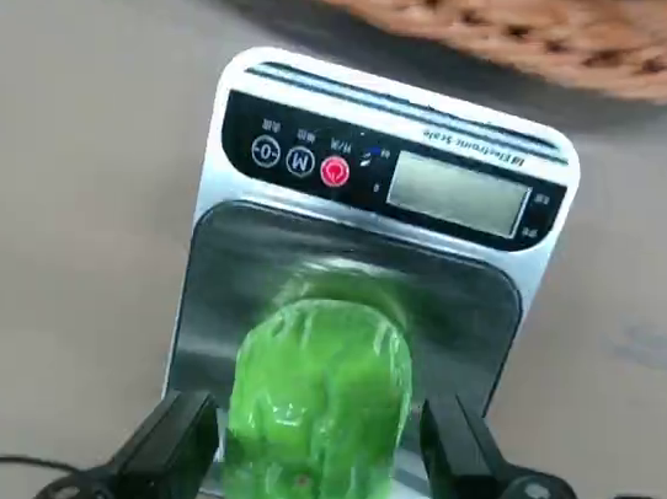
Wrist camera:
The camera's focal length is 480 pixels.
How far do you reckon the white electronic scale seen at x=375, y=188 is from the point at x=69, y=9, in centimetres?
15.2 cm.
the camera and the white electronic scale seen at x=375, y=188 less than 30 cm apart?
Yep.
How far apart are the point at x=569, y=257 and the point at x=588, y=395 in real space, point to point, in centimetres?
7.3 cm.
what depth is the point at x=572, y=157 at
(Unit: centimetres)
18.2 cm.
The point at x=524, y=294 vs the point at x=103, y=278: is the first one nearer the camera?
Yep.
